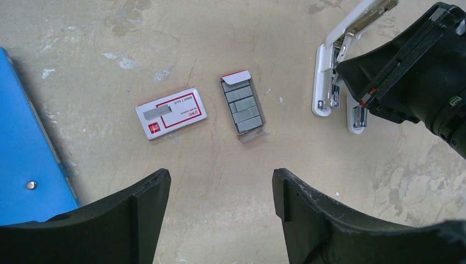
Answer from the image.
[request] Would a 8.2 cm slot accommodate the red-and-white box @ (167, 114) widthwise? Return a boolean.
[reply] true
[request] Find the distance between the red-and-white box @ (167, 114) and the blue board @ (29, 161).
[reply] about 13 cm
[request] From the camera, how far is the blue board?
[reply] about 20 cm
[request] Figure out the length of the red-and-white box @ (167, 114).
[reply] about 7 cm
